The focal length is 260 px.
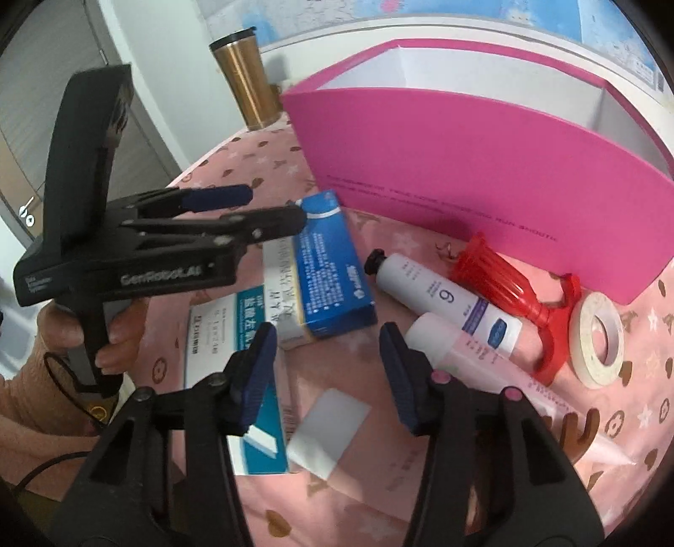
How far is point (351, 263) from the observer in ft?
0.47

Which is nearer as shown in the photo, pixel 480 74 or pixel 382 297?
pixel 382 297

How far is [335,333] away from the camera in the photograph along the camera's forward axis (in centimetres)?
14.1

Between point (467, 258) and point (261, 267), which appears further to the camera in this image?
point (261, 267)

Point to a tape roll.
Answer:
[599,341]

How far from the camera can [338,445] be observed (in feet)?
0.34

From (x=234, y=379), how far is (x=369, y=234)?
0.463 ft

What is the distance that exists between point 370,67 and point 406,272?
0.23 m

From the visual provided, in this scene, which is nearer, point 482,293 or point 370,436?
point 370,436

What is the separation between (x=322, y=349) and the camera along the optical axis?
14.1cm

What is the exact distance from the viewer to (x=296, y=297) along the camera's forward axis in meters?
0.14

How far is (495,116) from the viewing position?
0.08m

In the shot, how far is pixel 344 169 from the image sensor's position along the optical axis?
0.559 feet

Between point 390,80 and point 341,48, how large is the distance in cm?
16.2

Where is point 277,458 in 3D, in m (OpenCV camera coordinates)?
(-0.024, 0.092, 0.097)

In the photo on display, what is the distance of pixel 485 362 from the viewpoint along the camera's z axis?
0.301 feet

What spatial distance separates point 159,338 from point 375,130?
0.21 meters

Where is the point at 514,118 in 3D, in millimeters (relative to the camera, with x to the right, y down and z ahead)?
(78, -61, 74)
